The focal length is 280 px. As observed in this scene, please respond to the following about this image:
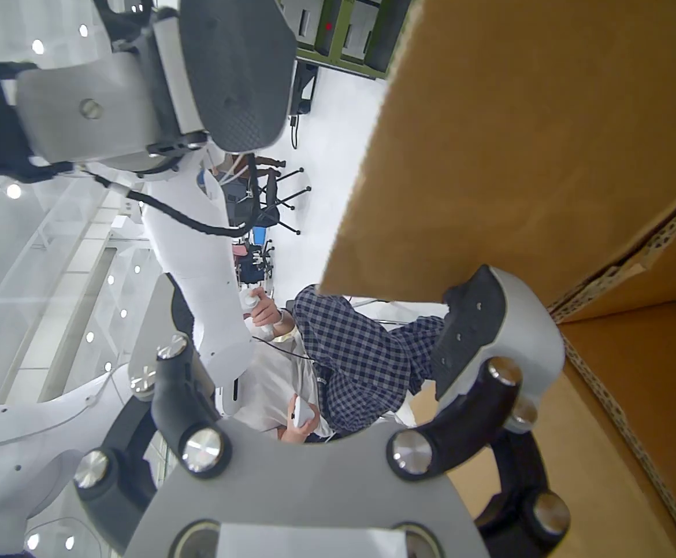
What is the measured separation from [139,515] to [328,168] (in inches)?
101.39

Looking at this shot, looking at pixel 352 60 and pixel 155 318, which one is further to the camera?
pixel 352 60

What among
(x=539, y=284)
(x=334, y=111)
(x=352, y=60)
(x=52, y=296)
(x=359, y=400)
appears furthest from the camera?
(x=52, y=296)

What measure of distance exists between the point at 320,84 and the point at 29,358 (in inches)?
198.98

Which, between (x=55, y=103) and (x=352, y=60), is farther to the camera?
(x=352, y=60)

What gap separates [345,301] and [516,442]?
0.71 meters

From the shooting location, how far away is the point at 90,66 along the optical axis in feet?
0.30

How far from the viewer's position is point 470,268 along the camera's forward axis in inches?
4.22

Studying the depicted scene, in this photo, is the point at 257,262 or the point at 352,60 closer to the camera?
the point at 352,60

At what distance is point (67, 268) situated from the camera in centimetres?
409.2

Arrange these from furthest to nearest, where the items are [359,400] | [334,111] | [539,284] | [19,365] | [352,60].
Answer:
[19,365] → [334,111] → [352,60] → [359,400] → [539,284]

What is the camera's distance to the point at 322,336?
2.327ft

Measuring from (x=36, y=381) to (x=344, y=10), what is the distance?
5.12 metres

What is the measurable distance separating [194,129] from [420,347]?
2.375 feet

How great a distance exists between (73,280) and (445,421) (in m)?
5.84

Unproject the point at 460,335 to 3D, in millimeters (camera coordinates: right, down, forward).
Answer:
(38, 18, 90)

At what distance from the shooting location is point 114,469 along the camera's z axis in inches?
2.35

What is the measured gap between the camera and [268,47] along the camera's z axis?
0.253ft

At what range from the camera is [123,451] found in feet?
0.22

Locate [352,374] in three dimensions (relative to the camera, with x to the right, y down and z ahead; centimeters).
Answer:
(3.1, 23.7, 70.1)

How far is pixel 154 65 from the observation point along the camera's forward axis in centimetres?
8.9

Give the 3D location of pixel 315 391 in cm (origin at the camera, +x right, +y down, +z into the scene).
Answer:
(-7.7, 36.0, 90.4)

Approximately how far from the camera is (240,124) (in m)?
0.09
